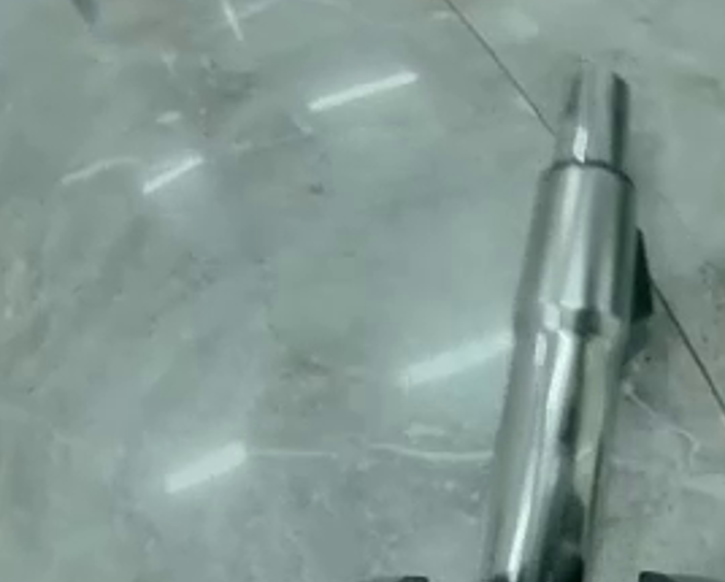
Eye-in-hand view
<question>Work out whether the shiny metal wand at (574, 277) or the polished grey marble floor at (215, 318) is the more distant one.</question>
<answer>polished grey marble floor</answer>
<question>Depth estimate for the surface at (469, 580), please. Report lengths in m. No need to be exact. Number only.</question>
<answer>0.12</answer>
<question>From where this photo was taken, how far away is the surface at (201, 488), in m? No need to be exact. Number only.</question>
<answer>0.16</answer>
<question>I'd like the distance from the camera to the surface at (620, 450). Report lengths in m. No need to be exact. Number only.</question>
<answer>0.12</answer>
<question>Please report the distance between the lens and the surface at (666, 502). Report lengths in m. No need to be exact. Number only.</question>
<answer>0.10</answer>
